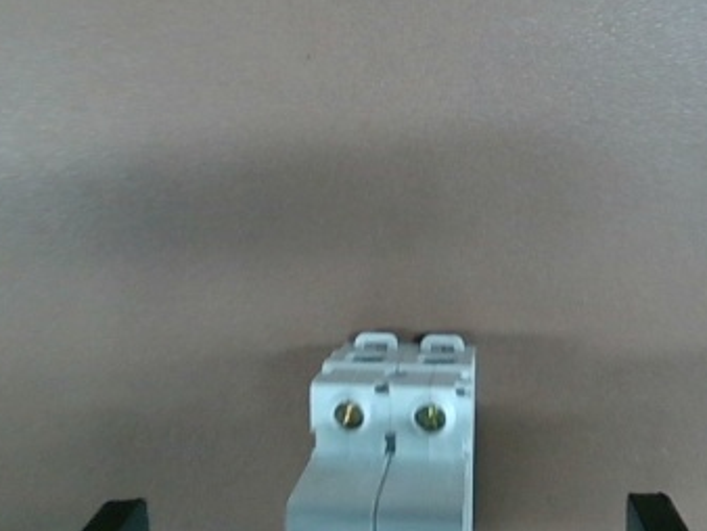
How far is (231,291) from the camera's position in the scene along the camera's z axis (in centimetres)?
22.2

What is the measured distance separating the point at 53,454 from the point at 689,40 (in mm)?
205

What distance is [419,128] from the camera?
205mm

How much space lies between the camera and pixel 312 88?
0.21 meters

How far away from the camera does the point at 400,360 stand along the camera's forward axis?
0.20m

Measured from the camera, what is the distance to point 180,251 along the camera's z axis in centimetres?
22.2

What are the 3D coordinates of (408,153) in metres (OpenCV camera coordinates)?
(0.015, -0.029, 0.207)

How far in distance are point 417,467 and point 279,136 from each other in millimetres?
91

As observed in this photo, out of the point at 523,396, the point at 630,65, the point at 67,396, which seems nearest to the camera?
the point at 630,65

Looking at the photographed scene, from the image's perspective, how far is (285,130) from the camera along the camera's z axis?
21.1 centimetres

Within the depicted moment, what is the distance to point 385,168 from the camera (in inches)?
8.22

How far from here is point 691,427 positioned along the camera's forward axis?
0.21 metres

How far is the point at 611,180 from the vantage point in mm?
199

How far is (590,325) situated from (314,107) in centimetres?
9.1

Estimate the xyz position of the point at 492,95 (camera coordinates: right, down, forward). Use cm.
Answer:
(3.5, -4.3, 20.1)

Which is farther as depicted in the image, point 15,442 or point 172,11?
point 15,442

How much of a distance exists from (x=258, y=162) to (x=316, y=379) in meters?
0.06

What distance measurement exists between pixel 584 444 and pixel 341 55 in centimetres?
12.0

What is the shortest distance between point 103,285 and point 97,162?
0.03 meters

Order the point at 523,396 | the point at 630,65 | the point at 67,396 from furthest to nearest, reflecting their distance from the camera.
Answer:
1. the point at 67,396
2. the point at 523,396
3. the point at 630,65

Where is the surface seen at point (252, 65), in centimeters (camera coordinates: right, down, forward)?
(-2.6, -5.2, 21.0)

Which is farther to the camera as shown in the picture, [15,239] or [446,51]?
[15,239]

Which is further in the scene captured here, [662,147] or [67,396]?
[67,396]
